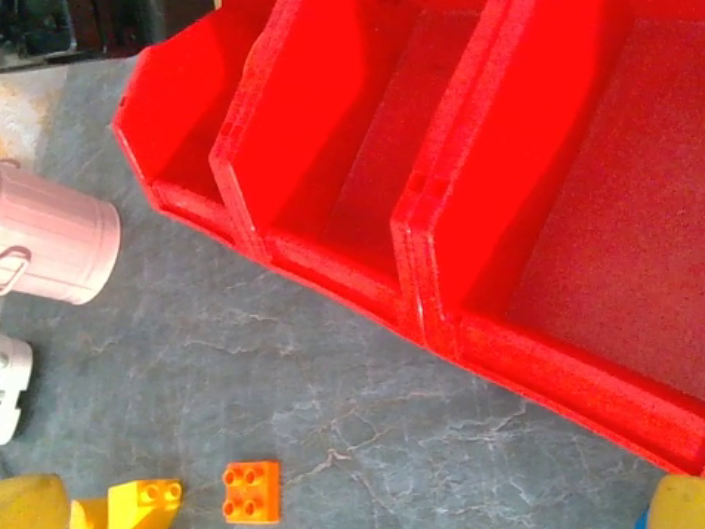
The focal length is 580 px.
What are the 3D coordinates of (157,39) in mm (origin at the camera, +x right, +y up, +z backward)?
(-72, 84, -217)

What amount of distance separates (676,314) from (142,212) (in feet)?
1.264

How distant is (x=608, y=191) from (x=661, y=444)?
0.357 ft

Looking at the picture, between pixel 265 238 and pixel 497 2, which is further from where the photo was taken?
pixel 265 238

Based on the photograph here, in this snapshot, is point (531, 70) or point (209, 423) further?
point (209, 423)

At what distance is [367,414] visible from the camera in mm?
288

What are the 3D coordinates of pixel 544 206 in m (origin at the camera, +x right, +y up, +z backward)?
(0.083, 0.025, -0.248)

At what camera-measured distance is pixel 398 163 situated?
314 millimetres

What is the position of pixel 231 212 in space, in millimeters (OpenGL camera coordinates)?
(-63, 27, -303)

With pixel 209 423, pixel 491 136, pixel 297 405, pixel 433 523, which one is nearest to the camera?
pixel 491 136

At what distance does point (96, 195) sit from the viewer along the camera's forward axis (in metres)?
0.512

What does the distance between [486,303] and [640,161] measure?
8.6 centimetres

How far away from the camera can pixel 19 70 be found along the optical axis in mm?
224

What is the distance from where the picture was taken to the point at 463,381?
0.858ft

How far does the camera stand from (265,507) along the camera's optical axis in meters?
0.300

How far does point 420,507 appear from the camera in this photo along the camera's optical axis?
0.258 m

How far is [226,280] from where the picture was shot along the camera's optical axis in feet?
1.241

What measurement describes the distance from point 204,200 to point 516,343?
8.18 inches

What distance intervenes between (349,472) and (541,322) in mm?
121

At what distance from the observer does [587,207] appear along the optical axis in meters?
0.245

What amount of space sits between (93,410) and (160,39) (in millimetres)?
315

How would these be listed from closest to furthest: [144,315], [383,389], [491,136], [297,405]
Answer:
[491,136], [383,389], [297,405], [144,315]

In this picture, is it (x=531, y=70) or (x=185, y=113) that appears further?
(x=185, y=113)
